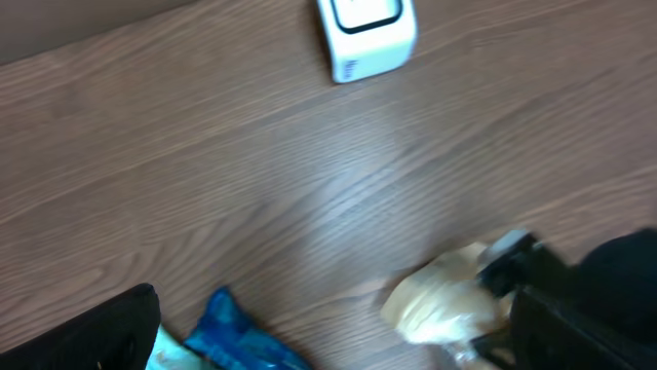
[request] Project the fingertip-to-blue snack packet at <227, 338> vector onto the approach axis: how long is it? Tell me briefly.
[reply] Roughly 5.7 inches ahead of the tips.
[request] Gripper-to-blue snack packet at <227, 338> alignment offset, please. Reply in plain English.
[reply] Needs 3.8 inches left and 7.6 inches down to point at the blue snack packet at <227, 338>.
